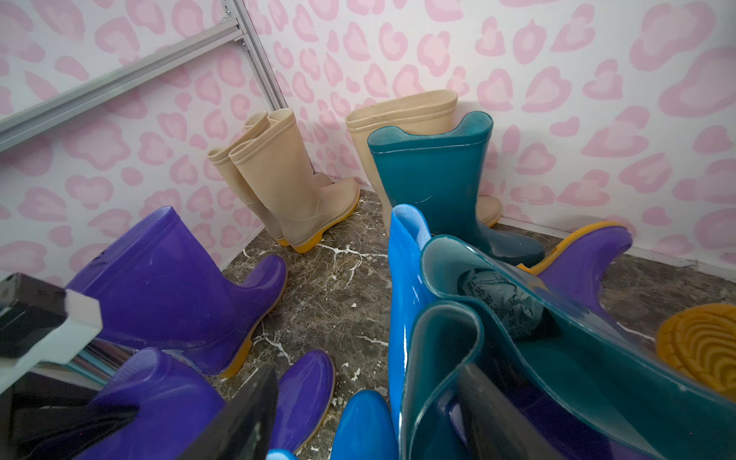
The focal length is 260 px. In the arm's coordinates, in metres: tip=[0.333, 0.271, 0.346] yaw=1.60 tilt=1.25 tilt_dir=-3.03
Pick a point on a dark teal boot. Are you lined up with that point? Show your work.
Dark teal boot: pixel (430, 168)
Spot straight below the gripper: (396, 419)
Error right in the image ~ 0.062 m
Error up in the image ~ 0.266 m
Image right, in the arm's axes = (cos(yaw), sin(yaw)) = (cos(1.60), sin(1.60)) = (-0.029, 1.000)
Image up, in the arm's axes = (-sin(yaw), cos(yaw)) = (-1.000, -0.029)
Move = error right * image right + error up * image up = 0.062 * (-0.029, 1.000) + 0.266 * (-1.000, -0.029) = (-0.268, 0.054) m
New position = tip + move = (0.333, 0.271) + (-0.268, 0.054) = (0.065, 0.325) m
Length of the move = sqrt((-0.268)**2 + 0.054**2) = 0.273 m
Lined up (within 0.02 m)? 0.273 >= 0.02, so no
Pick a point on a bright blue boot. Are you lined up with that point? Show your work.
Bright blue boot: pixel (364, 436)
Spot straight below the gripper: (396, 419)
Error right in the image ~ -0.075 m
Error up in the image ~ 0.025 m (as if seen from straight overhead; perspective puts the point's pixel below the landing spot)
Image right, in the arm's axes = (cos(yaw), sin(yaw)) = (cos(1.60), sin(1.60)) = (-0.029, 1.000)
Image up, in the arm's axes = (-sin(yaw), cos(yaw)) = (-1.000, -0.029)
Move = error right * image right + error up * image up = -0.075 * (-0.029, 1.000) + 0.025 * (-1.000, -0.029) = (-0.023, -0.076) m
New position = tip + move = (0.333, 0.271) + (-0.023, -0.076) = (0.310, 0.195) m
Length of the move = sqrt((-0.023)**2 + (-0.076)**2) = 0.079 m
Lined up (within 0.02 m)? 0.079 >= 0.02, so no
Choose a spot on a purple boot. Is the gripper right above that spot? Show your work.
Purple boot: pixel (172, 305)
Spot straight below the gripper: (396, 419)
Error right in the image ~ -0.320 m
Error up in the image ~ 0.152 m
Image right, in the arm's axes = (cos(yaw), sin(yaw)) = (cos(1.60), sin(1.60)) = (-0.029, 1.000)
Image up, in the arm's axes = (-sin(yaw), cos(yaw)) = (-1.000, -0.029)
Move = error right * image right + error up * image up = -0.320 * (-0.029, 1.000) + 0.152 * (-1.000, -0.029) = (-0.143, -0.324) m
New position = tip + move = (0.333, 0.271) + (-0.143, -0.324) = (0.190, -0.053) m
Length of the move = sqrt((-0.143)**2 + (-0.324)**2) = 0.354 m
Lined up (within 0.02 m)? 0.354 >= 0.02, so no
